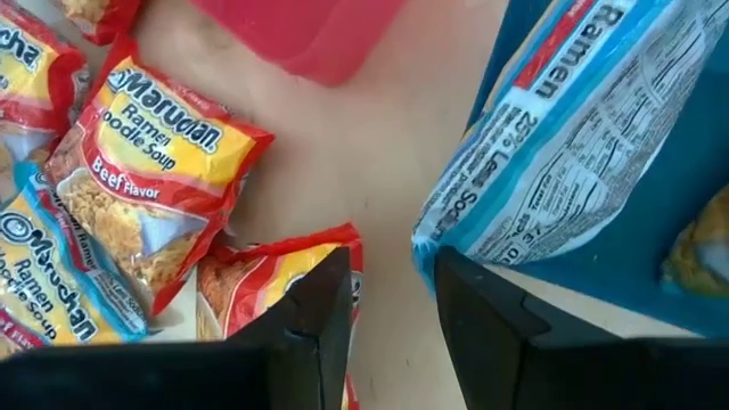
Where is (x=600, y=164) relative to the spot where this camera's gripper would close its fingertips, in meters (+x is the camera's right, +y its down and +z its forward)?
(0.062, -0.031, 0.003)

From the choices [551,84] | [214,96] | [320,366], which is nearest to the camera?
[320,366]

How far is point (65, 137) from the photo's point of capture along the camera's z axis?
0.755ft

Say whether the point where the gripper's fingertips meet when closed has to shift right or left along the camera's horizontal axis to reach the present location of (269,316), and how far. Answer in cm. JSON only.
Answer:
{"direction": "left", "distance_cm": 2.7}

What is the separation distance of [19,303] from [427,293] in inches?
10.13

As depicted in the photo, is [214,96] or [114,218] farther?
[214,96]

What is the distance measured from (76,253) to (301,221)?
0.150 metres

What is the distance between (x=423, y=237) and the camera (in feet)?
0.355

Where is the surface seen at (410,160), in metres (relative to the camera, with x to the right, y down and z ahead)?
(0.027, -0.026, 0.213)

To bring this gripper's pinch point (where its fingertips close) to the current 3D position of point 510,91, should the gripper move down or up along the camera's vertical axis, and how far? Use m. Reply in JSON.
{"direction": "up", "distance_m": 0.050}

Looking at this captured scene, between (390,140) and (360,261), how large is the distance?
7.6 centimetres

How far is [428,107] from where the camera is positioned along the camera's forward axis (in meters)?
0.210

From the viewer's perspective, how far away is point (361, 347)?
220 mm

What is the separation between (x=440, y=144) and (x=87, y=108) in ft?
0.701

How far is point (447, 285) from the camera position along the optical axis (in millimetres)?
93

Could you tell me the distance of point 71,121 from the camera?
241 mm

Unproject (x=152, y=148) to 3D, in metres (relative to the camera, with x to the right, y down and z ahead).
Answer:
(-0.118, -0.032, 0.206)

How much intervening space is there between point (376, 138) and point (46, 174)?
21.7 cm

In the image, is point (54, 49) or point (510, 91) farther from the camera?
point (54, 49)

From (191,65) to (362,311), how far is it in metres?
0.197

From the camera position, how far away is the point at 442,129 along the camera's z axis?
20.8cm

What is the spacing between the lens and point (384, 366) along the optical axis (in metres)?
0.217

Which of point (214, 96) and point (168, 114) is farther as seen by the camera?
point (214, 96)

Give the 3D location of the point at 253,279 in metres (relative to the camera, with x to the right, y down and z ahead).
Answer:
(-0.056, 0.038, 0.190)

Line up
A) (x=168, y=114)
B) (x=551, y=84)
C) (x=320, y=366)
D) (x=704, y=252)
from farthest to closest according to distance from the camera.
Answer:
(x=168, y=114), (x=704, y=252), (x=551, y=84), (x=320, y=366)

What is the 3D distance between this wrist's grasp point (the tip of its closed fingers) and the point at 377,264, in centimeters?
11.0

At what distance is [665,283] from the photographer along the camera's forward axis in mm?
181
